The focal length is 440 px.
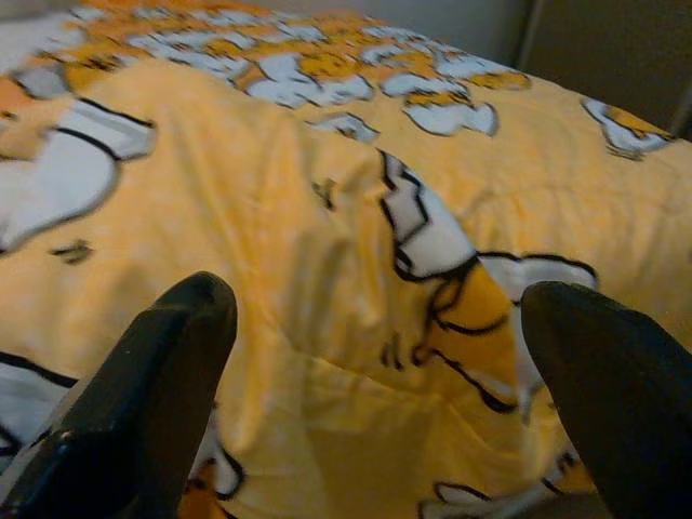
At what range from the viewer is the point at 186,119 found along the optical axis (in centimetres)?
36.0

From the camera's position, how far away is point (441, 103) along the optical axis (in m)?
0.564

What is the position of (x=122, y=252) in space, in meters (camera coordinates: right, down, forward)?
(-0.149, -0.004, 0.293)

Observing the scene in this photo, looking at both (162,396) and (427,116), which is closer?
(162,396)

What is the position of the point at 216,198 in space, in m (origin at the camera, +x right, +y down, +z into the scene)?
(-0.093, -0.043, 0.316)

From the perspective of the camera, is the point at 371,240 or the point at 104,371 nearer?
the point at 104,371

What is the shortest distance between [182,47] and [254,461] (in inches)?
30.70

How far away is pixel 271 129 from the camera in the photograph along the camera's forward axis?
0.350m

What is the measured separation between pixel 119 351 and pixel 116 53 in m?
0.871

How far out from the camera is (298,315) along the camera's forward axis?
0.949 ft

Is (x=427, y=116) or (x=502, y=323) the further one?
(x=427, y=116)

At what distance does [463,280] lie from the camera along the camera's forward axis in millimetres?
303

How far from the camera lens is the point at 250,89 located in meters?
0.611

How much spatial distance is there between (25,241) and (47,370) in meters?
0.100

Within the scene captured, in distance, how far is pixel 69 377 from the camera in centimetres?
26.4

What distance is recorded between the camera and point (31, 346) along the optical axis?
0.264 meters

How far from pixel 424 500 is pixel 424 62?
26.86 inches

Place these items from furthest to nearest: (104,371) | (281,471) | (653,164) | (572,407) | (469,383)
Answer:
(653,164) → (469,383) → (281,471) → (572,407) → (104,371)

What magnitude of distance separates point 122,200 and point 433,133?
31.7 cm

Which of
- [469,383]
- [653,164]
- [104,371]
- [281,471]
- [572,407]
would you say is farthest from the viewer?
[653,164]

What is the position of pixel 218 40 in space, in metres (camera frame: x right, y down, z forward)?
(-0.246, -0.421, 0.845)

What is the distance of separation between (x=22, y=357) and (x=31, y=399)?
0.084 ft

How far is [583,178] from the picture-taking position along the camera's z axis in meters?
0.428
